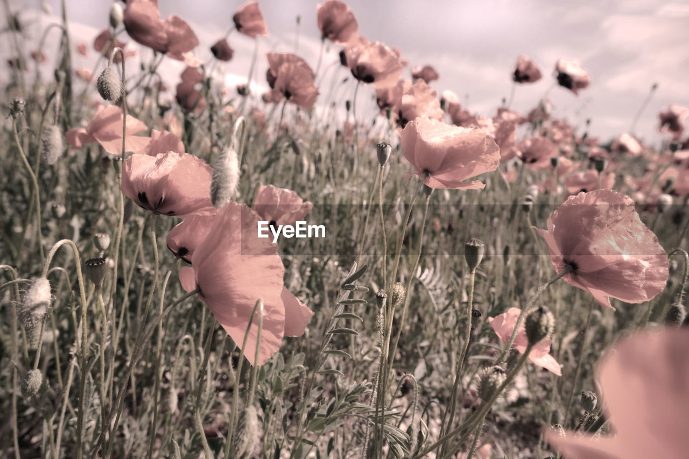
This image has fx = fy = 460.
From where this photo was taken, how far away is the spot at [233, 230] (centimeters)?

about 17.4 centimeters

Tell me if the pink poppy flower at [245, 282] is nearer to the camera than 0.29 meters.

yes

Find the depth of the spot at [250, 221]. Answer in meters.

about 0.176 meters

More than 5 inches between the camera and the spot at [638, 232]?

yes

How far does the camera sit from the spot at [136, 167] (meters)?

about 0.205 meters

